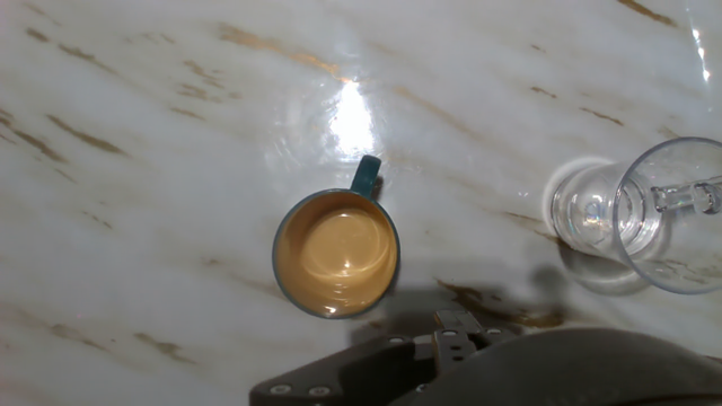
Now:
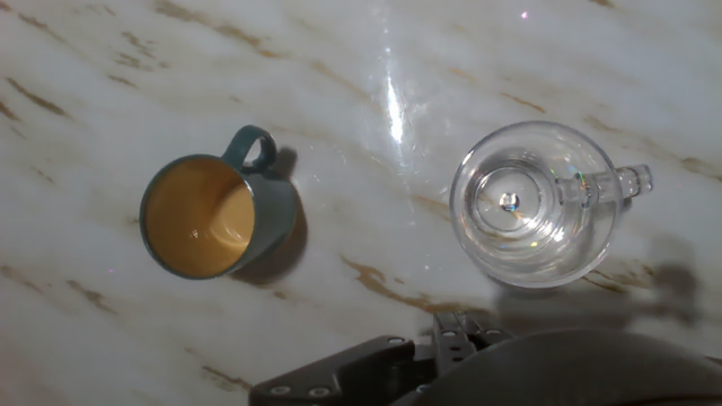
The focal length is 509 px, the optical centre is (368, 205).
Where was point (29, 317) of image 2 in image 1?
[90, 378]
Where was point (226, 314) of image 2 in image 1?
[318, 349]
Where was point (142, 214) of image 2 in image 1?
[274, 255]
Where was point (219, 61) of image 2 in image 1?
[294, 89]
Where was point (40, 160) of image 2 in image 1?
[93, 204]
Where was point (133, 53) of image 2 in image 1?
[198, 84]
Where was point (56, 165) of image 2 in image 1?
[114, 207]
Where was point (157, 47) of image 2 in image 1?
[225, 77]
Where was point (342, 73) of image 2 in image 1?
[424, 96]
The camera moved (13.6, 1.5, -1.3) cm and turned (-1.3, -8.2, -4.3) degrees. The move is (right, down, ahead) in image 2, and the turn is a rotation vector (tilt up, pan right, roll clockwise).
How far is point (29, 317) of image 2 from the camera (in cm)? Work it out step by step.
Match in image 1: (90, 378)
Lens distortion: small
With the camera's turn undone = (90, 378) rotated by (1.3, 8.2, 4.3) degrees = (169, 337)
Shift in x = 169 - 29 = 140 px
Pixels from centre = 169 - 368 = -199 px
Depth = (focal length · move right - pixels from centre · move ahead) / shift = (509 · 13.6 - (-199) · (-1.3)) / 140 = (6922.4 - 258.7) / 140 = 6663.7 / 140 = 47.6 cm
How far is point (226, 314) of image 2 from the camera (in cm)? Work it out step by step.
Match in image 1: (318, 349)
Lens distortion: small
With the camera's turn undone = (318, 349) rotated by (1.3, 8.2, 4.3) degrees = (381, 335)
Shift in x = 381 - 226 = 155 px
Pixels from centre = 381 - 368 = 13 px
Depth = (focal length · move right - pixels from centre · move ahead) / shift = (509 · 13.6 - 13 · (-1.3)) / 155 = (6922.4 - (-16.9)) / 155 = 6939.3 / 155 = 44.8 cm
